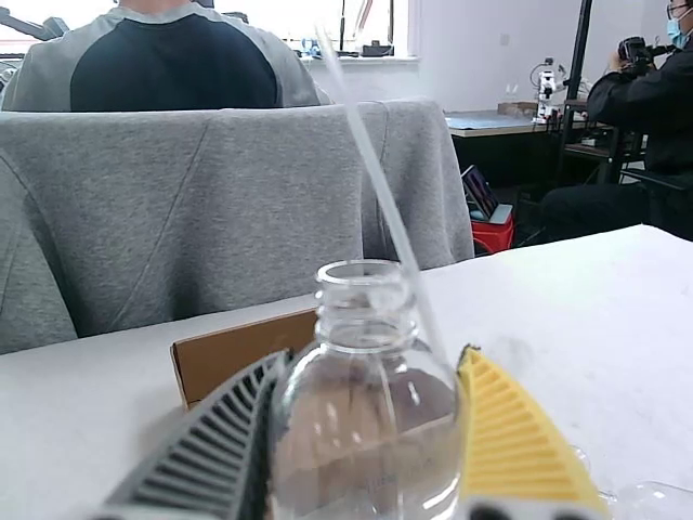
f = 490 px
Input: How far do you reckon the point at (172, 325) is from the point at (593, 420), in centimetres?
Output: 33.3
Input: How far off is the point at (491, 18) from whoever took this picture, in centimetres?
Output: 259.7
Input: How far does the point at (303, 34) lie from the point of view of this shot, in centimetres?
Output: 249.7
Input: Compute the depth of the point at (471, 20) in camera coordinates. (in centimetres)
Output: 260.4
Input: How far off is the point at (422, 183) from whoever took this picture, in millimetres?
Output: 571
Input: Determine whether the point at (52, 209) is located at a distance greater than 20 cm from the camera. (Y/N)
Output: Y
